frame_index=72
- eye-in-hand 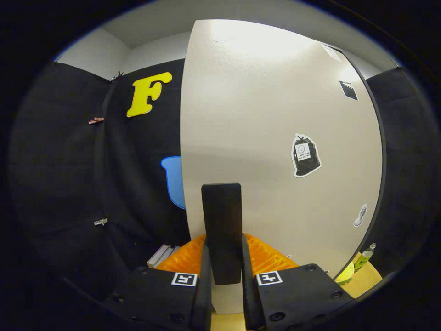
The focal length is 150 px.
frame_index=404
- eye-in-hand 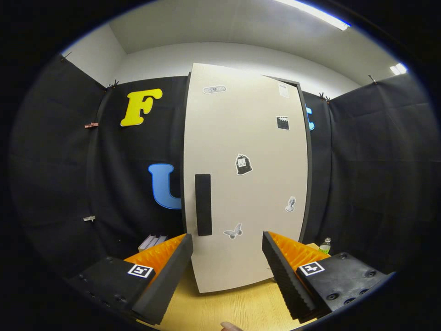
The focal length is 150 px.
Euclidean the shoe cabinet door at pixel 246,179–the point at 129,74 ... 1.368 metres
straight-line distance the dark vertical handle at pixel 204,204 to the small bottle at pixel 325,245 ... 0.692 metres
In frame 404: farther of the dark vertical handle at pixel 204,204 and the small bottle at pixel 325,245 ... the small bottle
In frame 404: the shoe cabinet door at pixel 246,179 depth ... 0.371 metres
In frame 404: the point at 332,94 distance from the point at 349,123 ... 0.493 metres
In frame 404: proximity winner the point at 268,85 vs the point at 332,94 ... the point at 268,85
